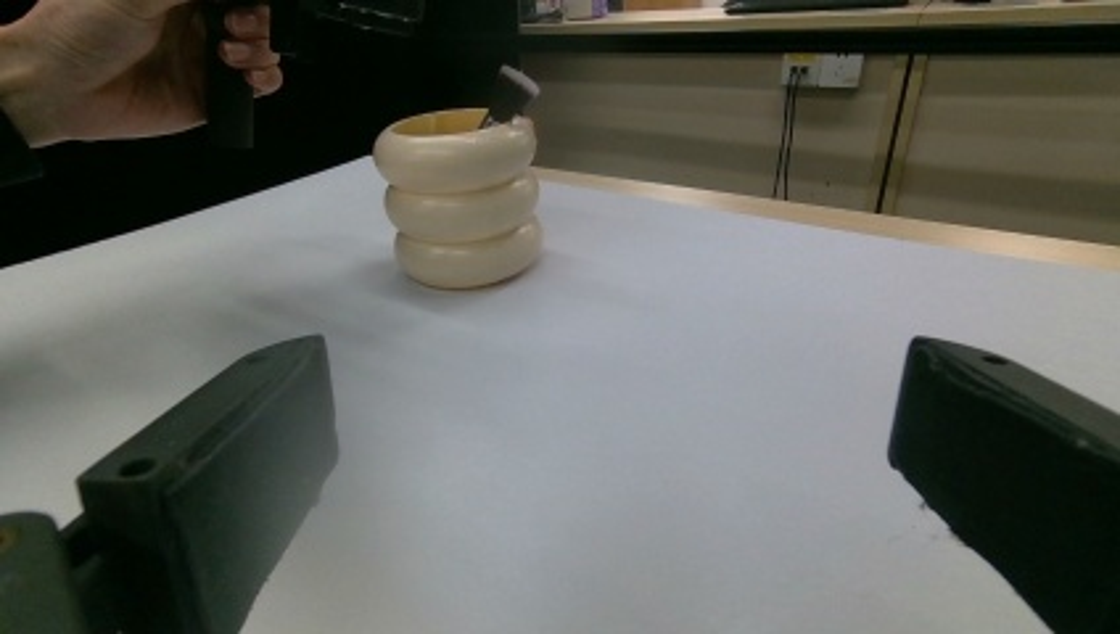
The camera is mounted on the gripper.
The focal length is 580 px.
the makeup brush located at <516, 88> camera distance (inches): 13.6
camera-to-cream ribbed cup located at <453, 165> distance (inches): 13.0
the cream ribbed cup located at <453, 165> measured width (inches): 3.8
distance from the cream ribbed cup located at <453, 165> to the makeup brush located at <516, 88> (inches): 2.5
